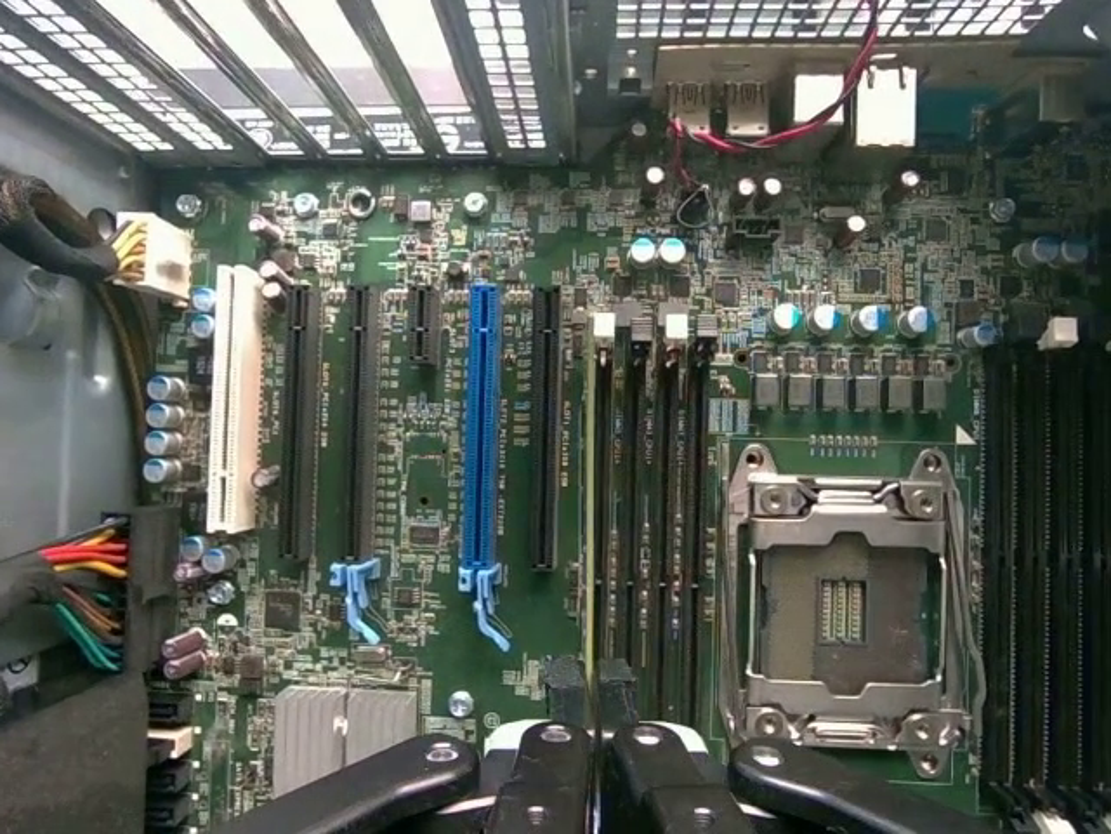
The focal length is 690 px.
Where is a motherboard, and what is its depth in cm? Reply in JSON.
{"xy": [637, 409], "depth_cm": 22.3}
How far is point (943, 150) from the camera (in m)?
0.22
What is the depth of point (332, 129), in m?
0.21
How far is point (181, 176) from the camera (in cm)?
23.7
